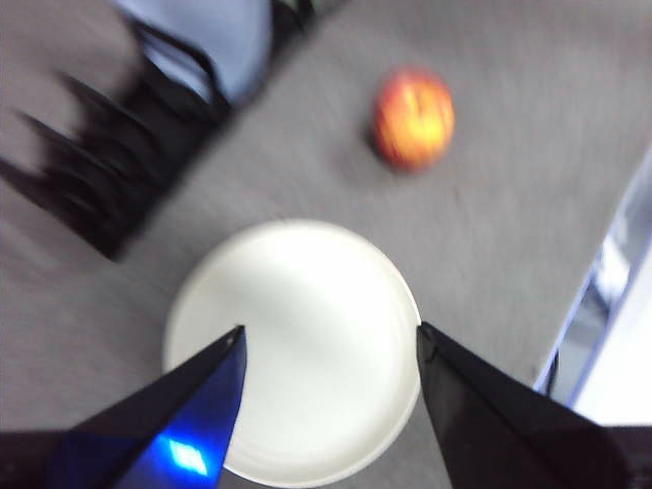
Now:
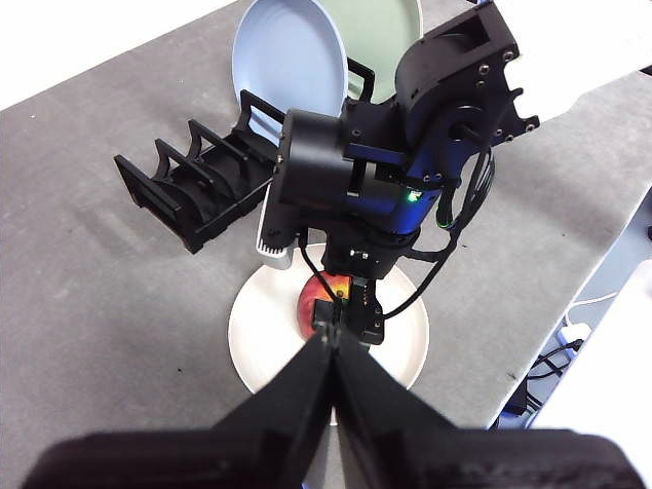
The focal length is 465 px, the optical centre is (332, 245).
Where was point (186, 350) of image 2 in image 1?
[121, 397]
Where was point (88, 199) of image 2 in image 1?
out of view
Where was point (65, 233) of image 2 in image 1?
out of view
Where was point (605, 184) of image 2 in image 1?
[634, 84]
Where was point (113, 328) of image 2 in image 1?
[28, 379]
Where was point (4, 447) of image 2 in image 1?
out of view
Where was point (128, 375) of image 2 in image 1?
hidden
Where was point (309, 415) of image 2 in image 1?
on the gripper
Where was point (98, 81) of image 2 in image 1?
out of view
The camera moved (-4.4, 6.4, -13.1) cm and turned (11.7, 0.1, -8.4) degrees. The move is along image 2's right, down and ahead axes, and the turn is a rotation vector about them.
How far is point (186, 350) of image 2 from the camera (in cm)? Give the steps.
In image 1: (121, 397)
Lens distortion: small
With the camera's turn undone = (121, 397) rotated by (-11.7, -0.1, 8.4) degrees = (73, 474)
Parallax in y = 474 - 350 = 124 px
Pixels from centre = 474 - 245 = 229 px
Depth = (focal length · move down - pixels from centre · move ahead) / parallax = (465 · 6.4 - 229 · (-13.1)) / 124 = (2976 - (-2999.9)) / 124 = 5975.9 / 124 = 48.2 cm
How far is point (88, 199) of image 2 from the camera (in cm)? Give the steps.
In image 1: out of view, so can't triangulate
Estimated depth ≈ 60.5 cm
